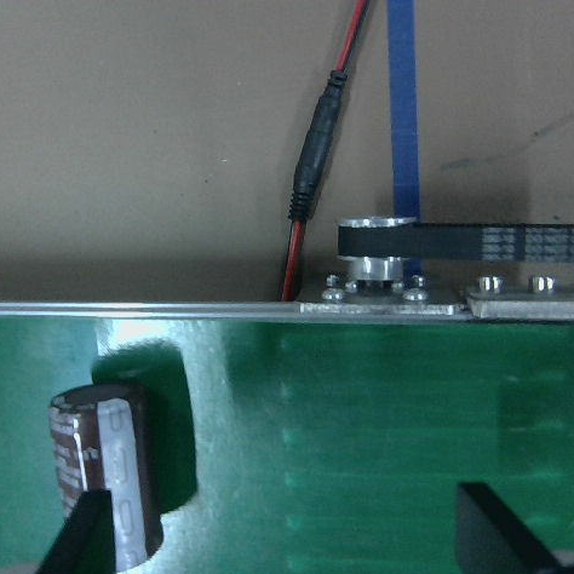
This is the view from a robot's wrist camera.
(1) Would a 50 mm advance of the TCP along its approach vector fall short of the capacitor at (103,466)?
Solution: nope
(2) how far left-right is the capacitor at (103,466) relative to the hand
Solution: left by 56 mm
